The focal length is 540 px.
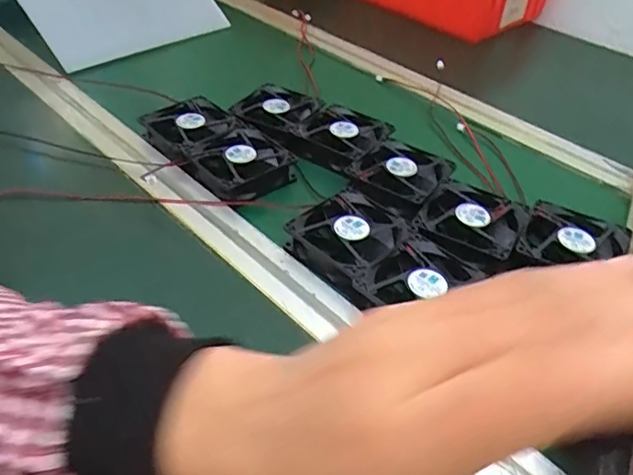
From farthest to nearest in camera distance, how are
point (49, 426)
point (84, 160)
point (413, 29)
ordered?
point (413, 29) → point (84, 160) → point (49, 426)

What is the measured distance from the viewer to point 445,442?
0.122 meters

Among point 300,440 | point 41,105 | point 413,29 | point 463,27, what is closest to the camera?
point 300,440

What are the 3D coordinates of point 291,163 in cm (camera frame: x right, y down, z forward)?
(-2.4, -7.0, 51.0)

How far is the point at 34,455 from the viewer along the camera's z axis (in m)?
0.203

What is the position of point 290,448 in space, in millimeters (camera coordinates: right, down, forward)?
(-7, 60, 154)

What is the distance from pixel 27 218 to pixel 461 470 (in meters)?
0.470

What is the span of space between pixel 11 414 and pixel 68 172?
0.394 meters

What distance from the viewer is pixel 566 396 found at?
4.35 inches

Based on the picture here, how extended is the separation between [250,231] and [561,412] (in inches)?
14.20

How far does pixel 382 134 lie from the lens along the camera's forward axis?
1.800 feet

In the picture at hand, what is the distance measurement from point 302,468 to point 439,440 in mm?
45

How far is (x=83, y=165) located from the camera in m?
0.541

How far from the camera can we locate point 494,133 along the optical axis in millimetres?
598

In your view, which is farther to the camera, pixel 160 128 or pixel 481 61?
pixel 481 61

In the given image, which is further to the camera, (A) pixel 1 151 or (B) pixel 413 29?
(B) pixel 413 29

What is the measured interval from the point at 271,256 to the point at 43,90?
401 millimetres

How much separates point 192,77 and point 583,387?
904mm

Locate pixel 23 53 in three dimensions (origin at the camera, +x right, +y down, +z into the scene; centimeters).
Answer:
(-36.7, -23.0, 67.4)

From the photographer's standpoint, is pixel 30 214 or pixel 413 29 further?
pixel 413 29

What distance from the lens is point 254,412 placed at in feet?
0.556

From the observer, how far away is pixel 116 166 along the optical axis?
52.7cm

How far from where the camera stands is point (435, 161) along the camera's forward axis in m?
0.517
